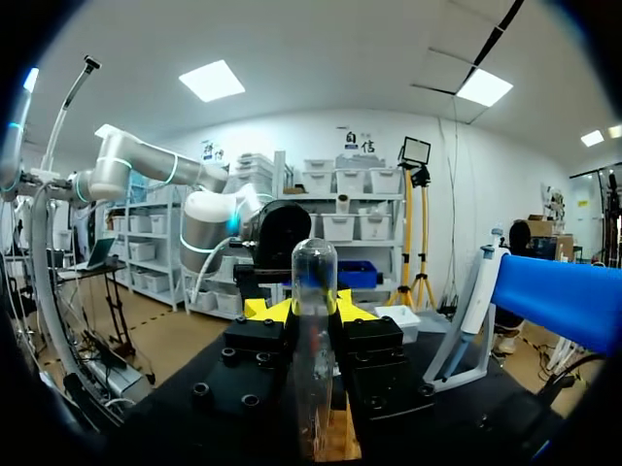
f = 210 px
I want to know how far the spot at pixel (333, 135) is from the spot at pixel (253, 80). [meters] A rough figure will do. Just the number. 1.19
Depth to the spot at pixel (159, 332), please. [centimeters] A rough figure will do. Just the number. 141
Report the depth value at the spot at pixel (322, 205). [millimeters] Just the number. 2211
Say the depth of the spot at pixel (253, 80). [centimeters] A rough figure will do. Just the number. 172
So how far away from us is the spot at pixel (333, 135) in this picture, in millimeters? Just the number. 2357
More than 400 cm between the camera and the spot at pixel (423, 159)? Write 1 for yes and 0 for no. 0
